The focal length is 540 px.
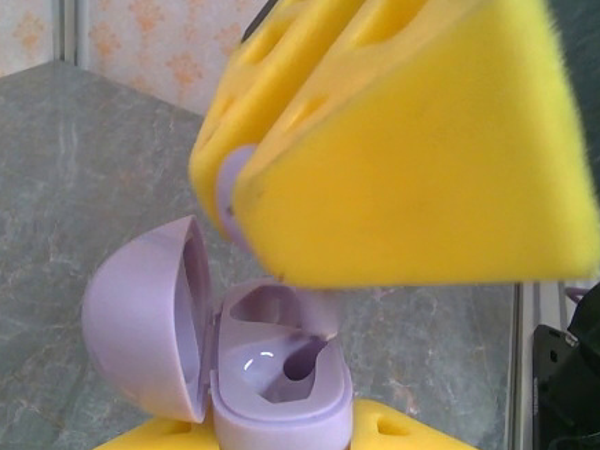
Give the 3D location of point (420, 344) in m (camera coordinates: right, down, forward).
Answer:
(0.109, 0.109, 0.496)

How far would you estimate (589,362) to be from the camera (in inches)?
16.78

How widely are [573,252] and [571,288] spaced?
63.0 centimetres

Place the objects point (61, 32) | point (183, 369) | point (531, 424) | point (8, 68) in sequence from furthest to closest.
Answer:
point (61, 32), point (8, 68), point (531, 424), point (183, 369)

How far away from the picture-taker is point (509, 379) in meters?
0.489

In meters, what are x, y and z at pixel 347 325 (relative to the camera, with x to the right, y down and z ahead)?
(0.043, 0.091, 0.492)

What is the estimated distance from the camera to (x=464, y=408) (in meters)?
0.448

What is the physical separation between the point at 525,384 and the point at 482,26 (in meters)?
0.504

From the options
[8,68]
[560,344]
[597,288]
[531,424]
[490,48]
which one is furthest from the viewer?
[8,68]

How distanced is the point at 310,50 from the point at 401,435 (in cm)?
5.8

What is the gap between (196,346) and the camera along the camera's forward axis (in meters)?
0.078

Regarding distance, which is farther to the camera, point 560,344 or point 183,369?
point 560,344

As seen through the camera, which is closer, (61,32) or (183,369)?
(183,369)

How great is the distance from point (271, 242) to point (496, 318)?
540mm

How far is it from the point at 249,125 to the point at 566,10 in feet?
0.142

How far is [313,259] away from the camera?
0.064 meters

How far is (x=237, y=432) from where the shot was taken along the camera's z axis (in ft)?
0.223

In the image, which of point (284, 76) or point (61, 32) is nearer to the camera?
point (284, 76)

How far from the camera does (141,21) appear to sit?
787mm

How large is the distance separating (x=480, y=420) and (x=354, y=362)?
11.1cm

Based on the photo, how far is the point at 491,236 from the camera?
5.7 centimetres

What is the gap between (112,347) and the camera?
68mm

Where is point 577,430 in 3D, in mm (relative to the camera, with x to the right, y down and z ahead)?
(223, 165, 439)
